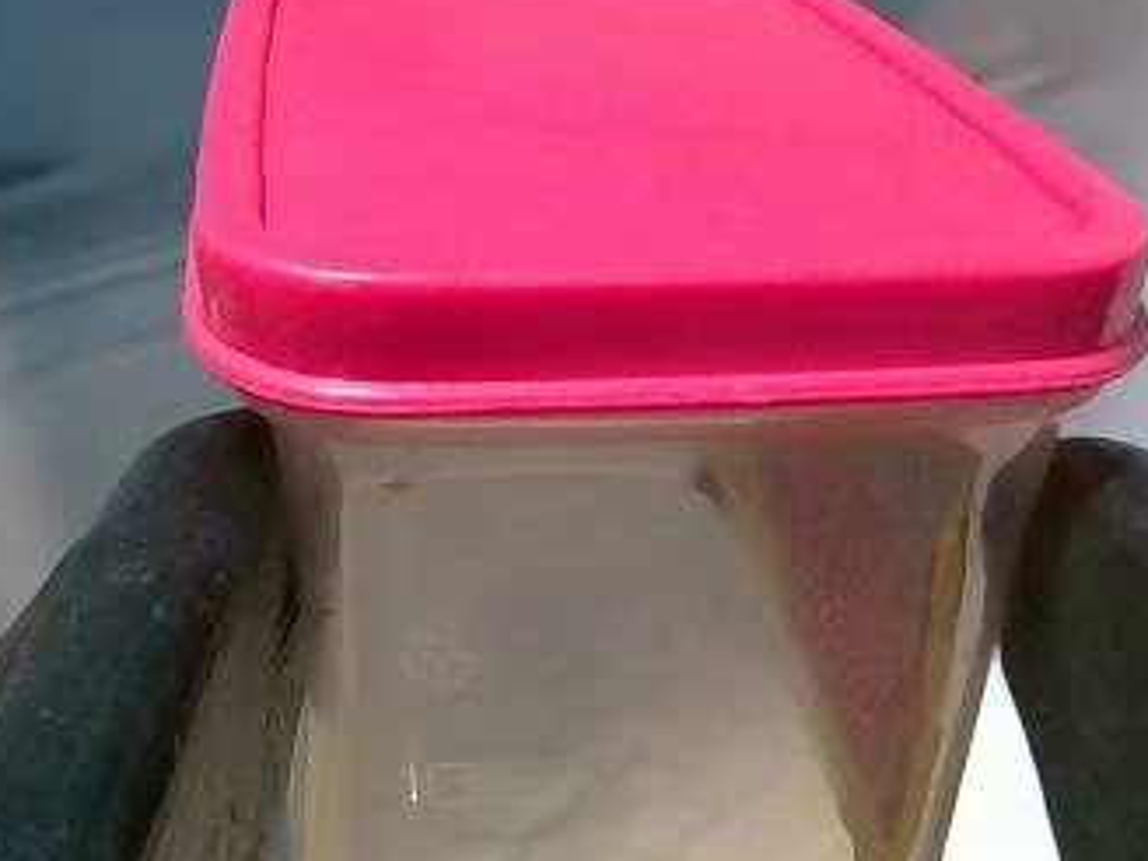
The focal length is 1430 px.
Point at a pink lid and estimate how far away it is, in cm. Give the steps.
Position in the image: (512, 180)
Edge pixels: (197, 182), (1107, 182)
Size in pixels = 1107 - 197 = 910 px
Actual size: about 6.1 cm
Depth = focal length * actual size / size in pixels = 1430 * 6.1 / 910 = 9.6 cm
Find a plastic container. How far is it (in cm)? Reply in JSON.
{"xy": [666, 320], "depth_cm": 8.0}
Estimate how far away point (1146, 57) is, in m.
0.430
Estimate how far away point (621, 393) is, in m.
0.081
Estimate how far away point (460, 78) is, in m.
0.117
